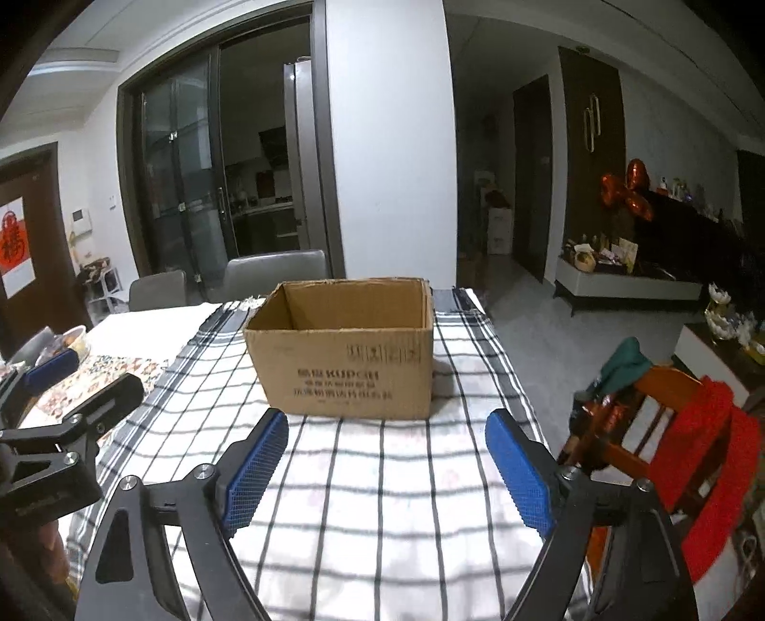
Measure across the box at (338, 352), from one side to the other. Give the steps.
True size ≈ 20.4 cm
Edges: (338, 280), (338, 416)
Size in the image = 416 - 280 = 136 px
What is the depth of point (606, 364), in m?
0.42
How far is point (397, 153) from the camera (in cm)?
123.3
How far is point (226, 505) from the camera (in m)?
0.06
